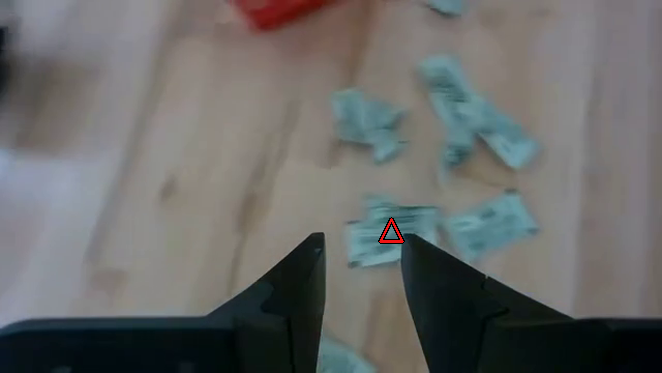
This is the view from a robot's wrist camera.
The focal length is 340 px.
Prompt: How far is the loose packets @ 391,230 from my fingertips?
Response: The loose packets @ 391,230 sits 12.9 centimetres from the gripper's fingertips.

